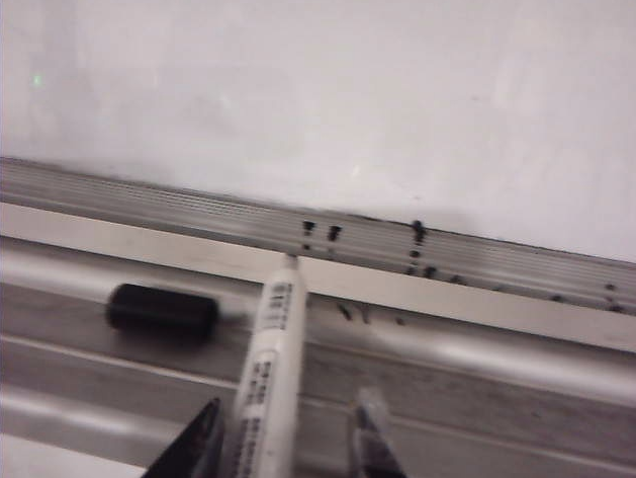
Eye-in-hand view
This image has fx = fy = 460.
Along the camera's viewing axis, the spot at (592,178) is 5.3 inches out.
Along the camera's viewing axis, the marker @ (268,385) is 3.9 inches out.
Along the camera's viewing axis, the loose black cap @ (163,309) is 5.9 inches out.
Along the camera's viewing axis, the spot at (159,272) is 6.7 inches out.
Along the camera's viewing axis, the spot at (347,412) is 5.2 inches out.
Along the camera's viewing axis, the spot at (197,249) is 6.6 inches out.
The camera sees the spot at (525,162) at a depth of 5.4 inches.
